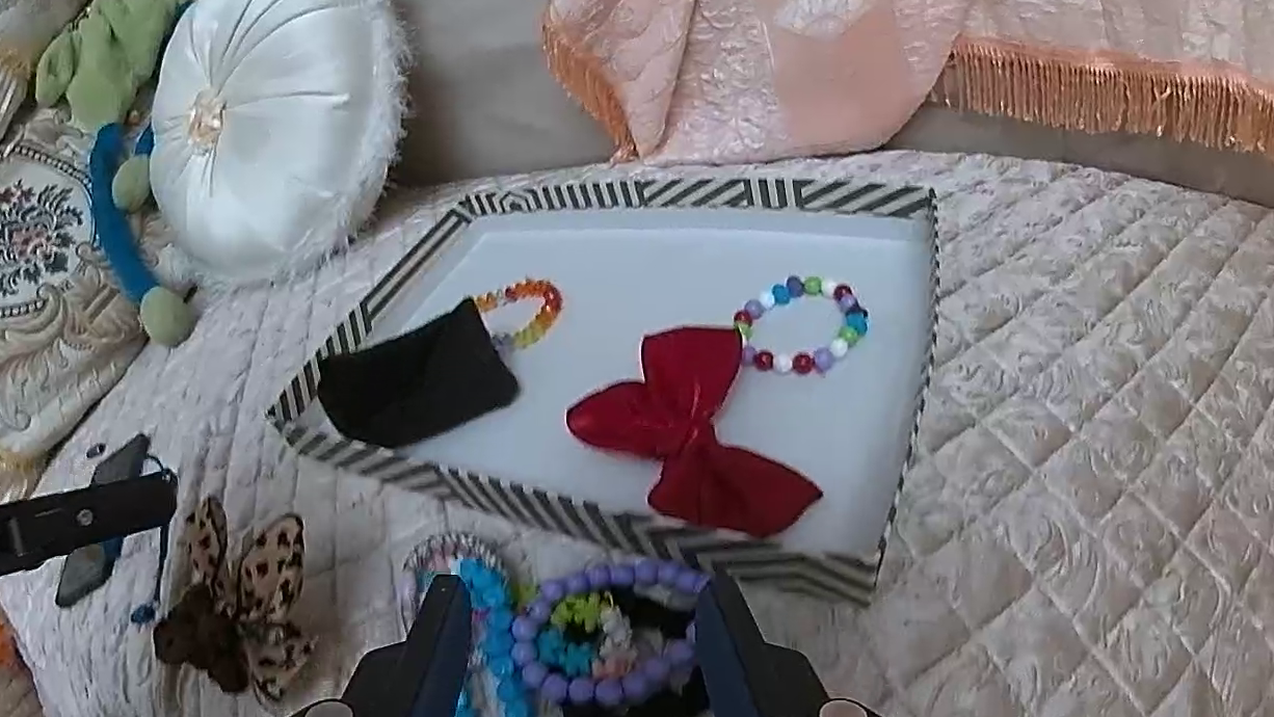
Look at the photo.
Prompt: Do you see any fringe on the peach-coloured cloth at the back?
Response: Yes, the peach cloth has fringe along its edge.

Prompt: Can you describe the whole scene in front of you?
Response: A shallow white box with black-and-white patterned edges sits on a pale quilted cover, holding several small accessories. More beaded jewellery and a leopard-print item lie near my gripper. Cushions, a plush toy and a fringed peach cloth are in the background.

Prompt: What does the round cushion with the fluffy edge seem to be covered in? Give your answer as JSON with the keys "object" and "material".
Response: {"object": "round cushion", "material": "shiny satin-like fabric"}

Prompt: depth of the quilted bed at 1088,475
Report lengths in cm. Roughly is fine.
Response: 19

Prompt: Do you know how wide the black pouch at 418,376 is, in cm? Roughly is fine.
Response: 6

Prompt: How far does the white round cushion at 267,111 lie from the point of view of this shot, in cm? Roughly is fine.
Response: 48

